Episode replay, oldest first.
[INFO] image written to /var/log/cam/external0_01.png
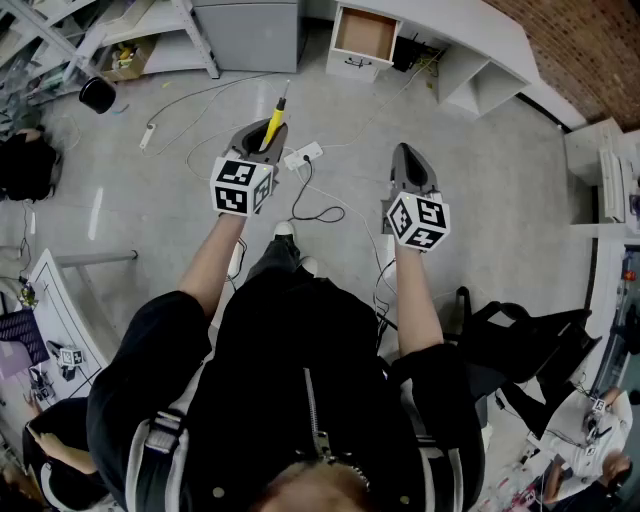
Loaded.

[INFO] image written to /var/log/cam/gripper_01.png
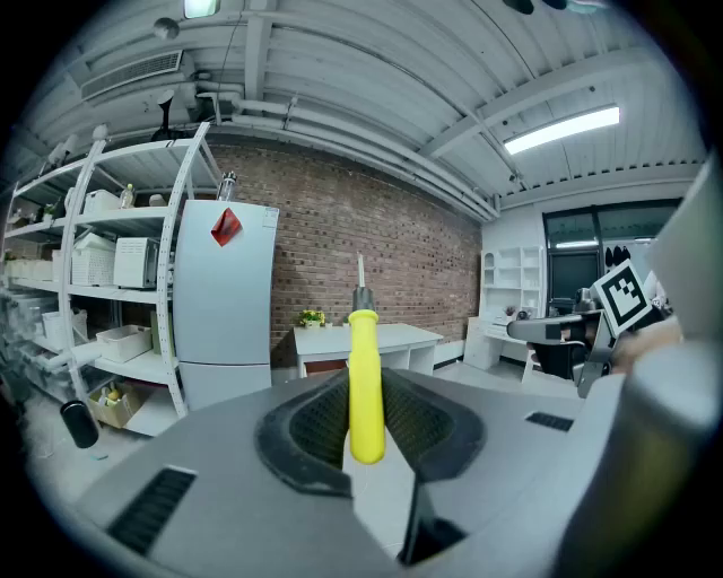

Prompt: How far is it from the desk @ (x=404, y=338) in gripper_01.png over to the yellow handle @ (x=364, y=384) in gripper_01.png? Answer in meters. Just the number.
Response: 1.32

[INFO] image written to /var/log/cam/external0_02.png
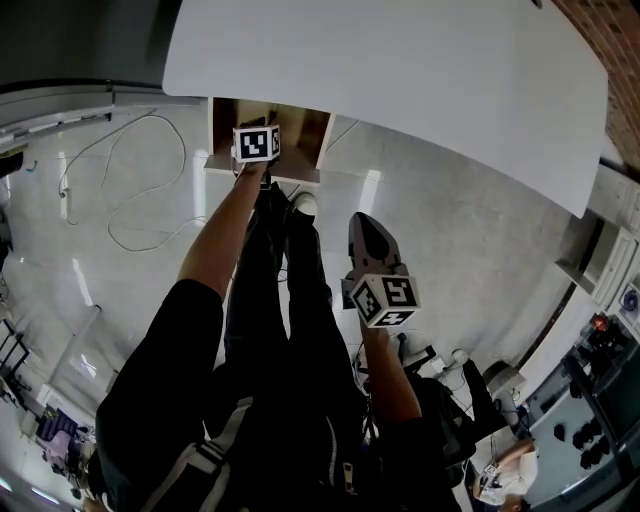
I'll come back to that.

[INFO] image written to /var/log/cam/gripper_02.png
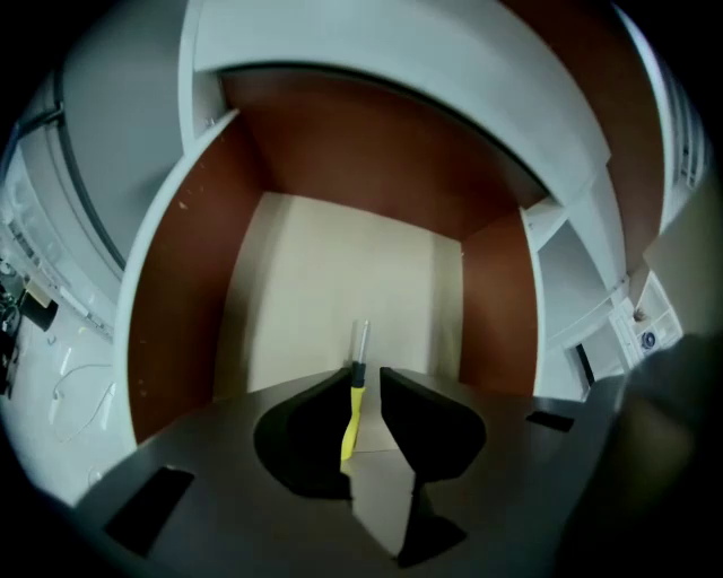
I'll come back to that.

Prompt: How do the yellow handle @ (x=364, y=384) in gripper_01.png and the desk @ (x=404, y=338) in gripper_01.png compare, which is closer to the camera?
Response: yellow handle

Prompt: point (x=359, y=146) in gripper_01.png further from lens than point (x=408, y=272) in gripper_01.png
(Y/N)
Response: N

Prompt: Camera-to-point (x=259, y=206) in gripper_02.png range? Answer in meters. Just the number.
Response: 0.16

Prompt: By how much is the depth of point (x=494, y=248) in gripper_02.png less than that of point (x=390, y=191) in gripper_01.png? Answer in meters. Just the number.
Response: 1.65

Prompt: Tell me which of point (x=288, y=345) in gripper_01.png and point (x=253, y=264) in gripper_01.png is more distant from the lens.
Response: point (x=288, y=345) in gripper_01.png

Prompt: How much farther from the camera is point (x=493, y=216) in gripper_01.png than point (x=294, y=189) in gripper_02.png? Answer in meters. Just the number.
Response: 2.21

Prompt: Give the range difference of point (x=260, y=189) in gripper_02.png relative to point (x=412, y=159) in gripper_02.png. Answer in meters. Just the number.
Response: 0.03

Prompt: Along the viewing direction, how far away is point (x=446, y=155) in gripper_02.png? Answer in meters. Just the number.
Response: 0.11

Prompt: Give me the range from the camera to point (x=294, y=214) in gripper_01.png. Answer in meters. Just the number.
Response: 1.39

